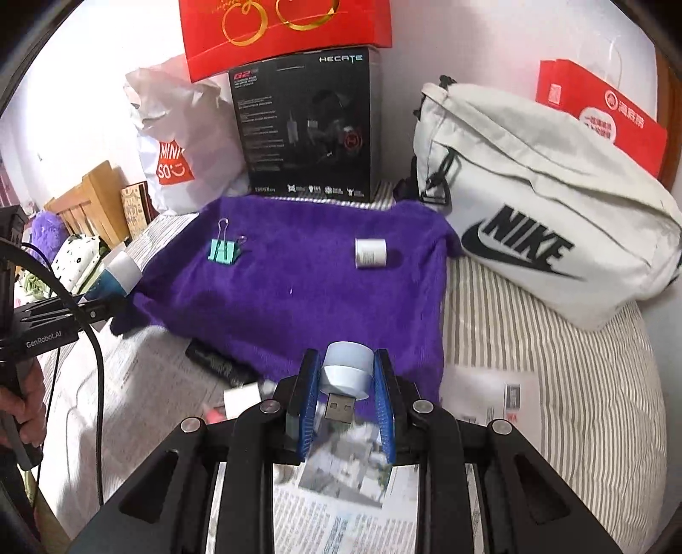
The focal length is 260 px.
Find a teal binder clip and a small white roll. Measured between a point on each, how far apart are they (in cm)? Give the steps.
Teal binder clip: at (222, 251), depth ~ 29.6 cm
Small white roll: at (371, 253), depth ~ 26.1 cm
Difference in the image plane ~ 17.9 cm
Depth difference = 29.6 - 26.1 = 3.5 cm
Straight-line distance = sqrt(difference in the image plane**2 + depth difference**2) = sqrt(17.9**2 + 3.5**2) = 18.2 cm
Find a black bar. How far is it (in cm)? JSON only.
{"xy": [218, 362], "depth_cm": 20.1}
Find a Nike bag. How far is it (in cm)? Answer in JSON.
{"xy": [541, 212], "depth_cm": 18.6}
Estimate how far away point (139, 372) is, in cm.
20.2
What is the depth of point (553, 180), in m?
0.181
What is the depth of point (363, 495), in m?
0.138
